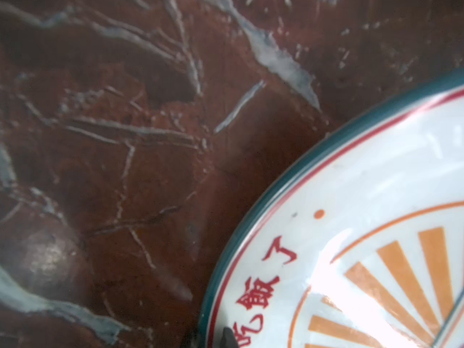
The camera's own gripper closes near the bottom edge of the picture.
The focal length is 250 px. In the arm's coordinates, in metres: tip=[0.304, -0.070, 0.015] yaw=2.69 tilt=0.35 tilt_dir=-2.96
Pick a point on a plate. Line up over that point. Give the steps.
Plate: pixel (388, 209)
Spot straight below the gripper: (206, 342)
Error right in the image ≈ 0.059 m
Error up in the image ≈ 0.050 m
Image right, in the arm's axes = (cos(yaw), sin(yaw)) = (cos(2.69), sin(2.69)) = (-0.900, 0.436)
Image up, in the arm's axes = (-sin(yaw), cos(yaw)) = (-0.436, -0.900)
Move = error right × image right + error up × image up = 0.059 × (-0.900, 0.436) + 0.050 × (-0.436, -0.900) = (-0.075, -0.019) m
New position = tip + move = (0.304, -0.070) + (-0.075, -0.019) = (0.229, -0.089) m
Length of the move = √((-0.075)² + (-0.019)²) = 0.077 m
Lined up before moving (within 0.02 m)? 0.077 ≥ 0.02, so no
